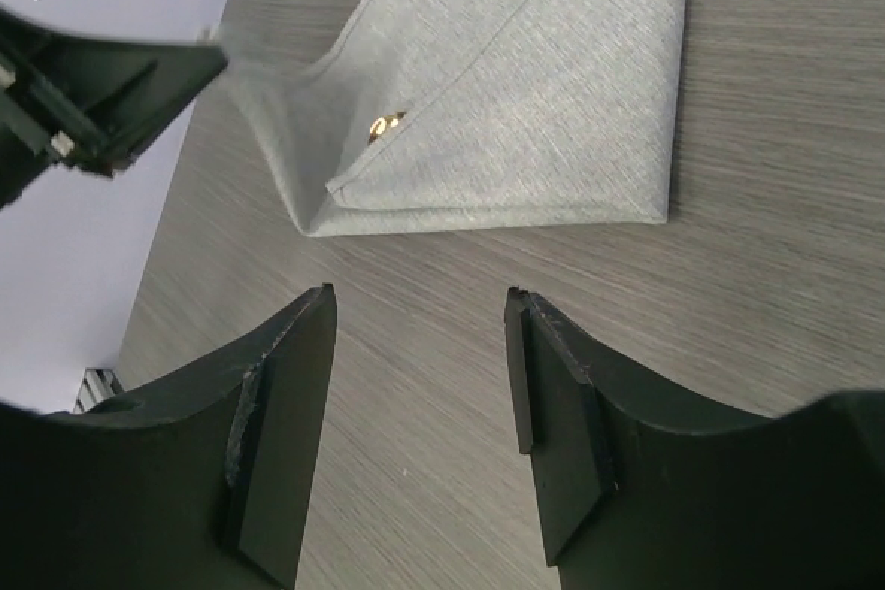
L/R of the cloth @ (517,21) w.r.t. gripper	right
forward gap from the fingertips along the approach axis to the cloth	10 inches
